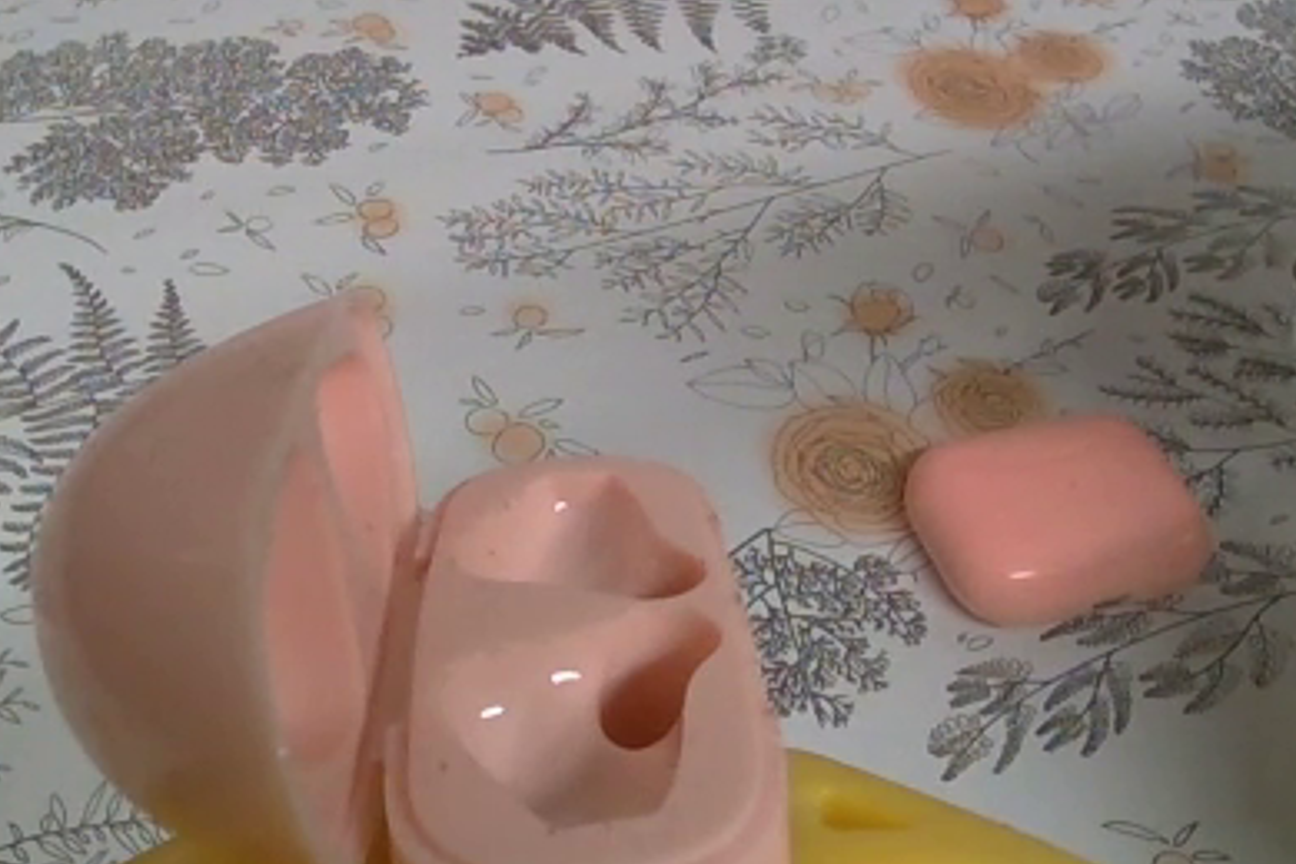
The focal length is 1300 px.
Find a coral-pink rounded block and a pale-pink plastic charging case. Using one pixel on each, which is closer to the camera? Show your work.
Coral-pink rounded block: pixel (1058, 516), depth ≈ 26.6 cm
Pale-pink plastic charging case: pixel (546, 779), depth ≈ 7.1 cm
Compare the depths: 7.1 < 26.6
Closer to the camera: pale-pink plastic charging case
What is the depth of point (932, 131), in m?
0.40
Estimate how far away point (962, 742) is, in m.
0.25
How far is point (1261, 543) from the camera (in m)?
0.29
